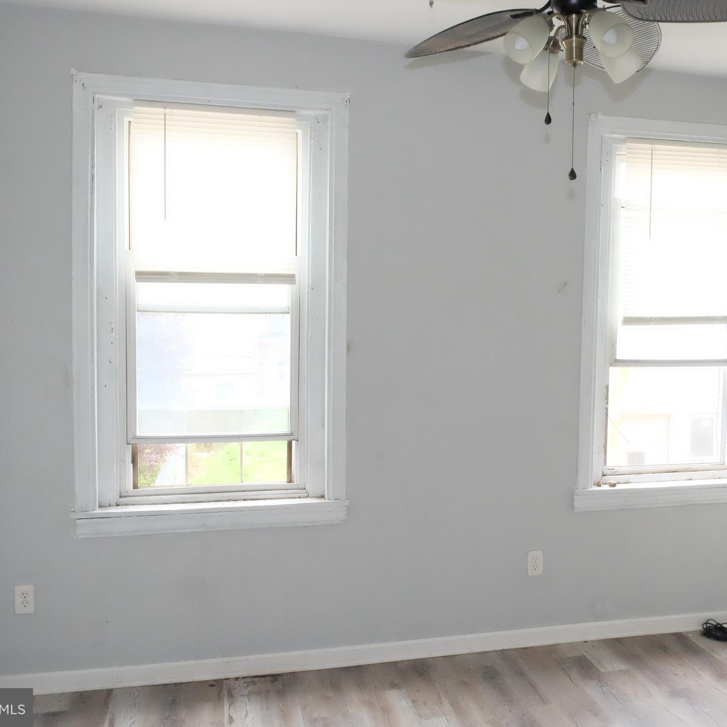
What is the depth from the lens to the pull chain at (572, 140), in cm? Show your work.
Opposite edges: (573, 66), (572, 181)
Physical span parallel to the image plane ≈ 31.6 cm
Span in the image = √((573 − 572)² + (181 − 66)²) = 115 px
Focal length ≈ 820 px
Distance = focal length × physical span ÷ span in the image = 820 × 31.6 ÷ 115 = 225.3 cm
